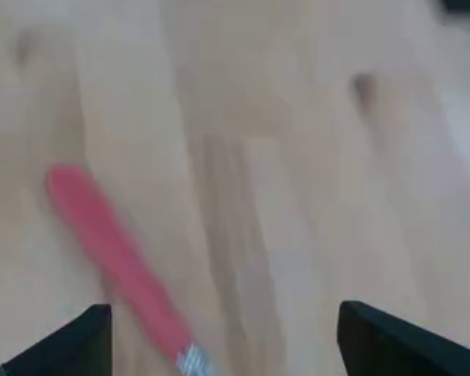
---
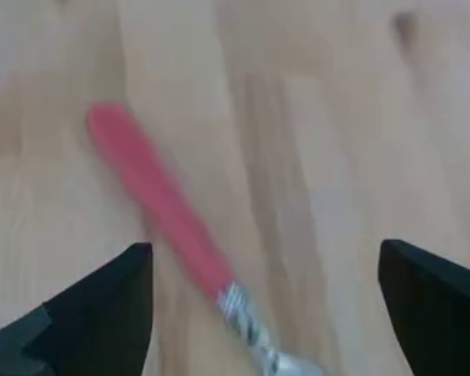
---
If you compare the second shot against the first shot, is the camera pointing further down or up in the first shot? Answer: up
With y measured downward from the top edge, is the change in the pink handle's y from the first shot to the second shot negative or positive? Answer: negative
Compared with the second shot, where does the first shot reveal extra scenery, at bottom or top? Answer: top
